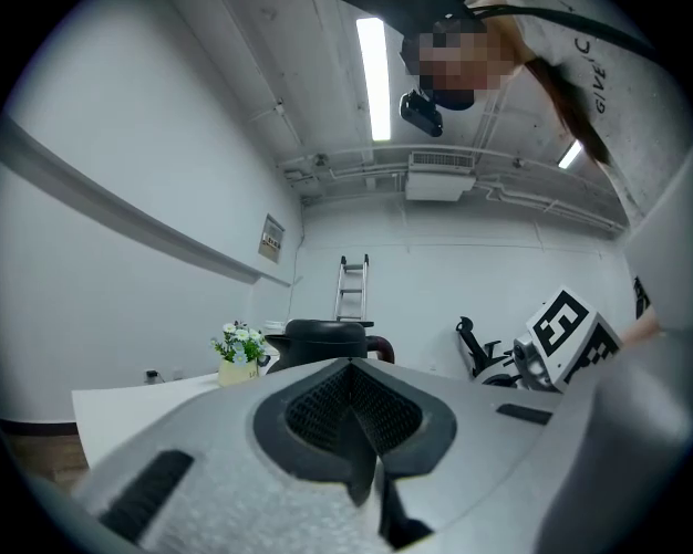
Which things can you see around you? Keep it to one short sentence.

I can see a kettle, potted flowers, a white table, a ladder, ceiling lights, a person and a block with black-and-white markers.

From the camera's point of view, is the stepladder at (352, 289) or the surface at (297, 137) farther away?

the stepladder at (352, 289)

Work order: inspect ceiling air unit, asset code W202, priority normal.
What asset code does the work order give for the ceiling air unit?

Asset code W202

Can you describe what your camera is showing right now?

A fisheye view past gripper jaws shows a white-walled room with a dark kettle and a pot of flowers on a white table, a ladder against the back wall, and a person leaning in from the upper right.

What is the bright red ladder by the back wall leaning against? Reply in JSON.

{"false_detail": "bright red", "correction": "the ladder is silver-grey", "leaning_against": "the white back wall"}

